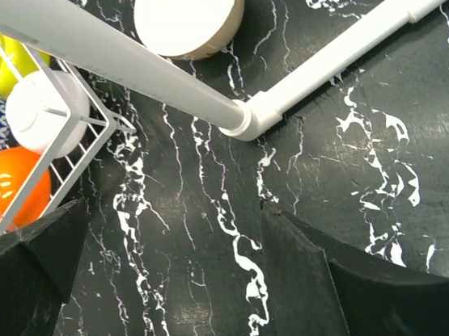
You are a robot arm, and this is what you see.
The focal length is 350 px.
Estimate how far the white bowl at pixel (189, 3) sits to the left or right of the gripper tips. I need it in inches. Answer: 0.5 to the right
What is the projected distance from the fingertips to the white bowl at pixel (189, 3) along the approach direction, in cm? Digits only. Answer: 25.5
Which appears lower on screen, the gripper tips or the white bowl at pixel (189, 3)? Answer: the gripper tips
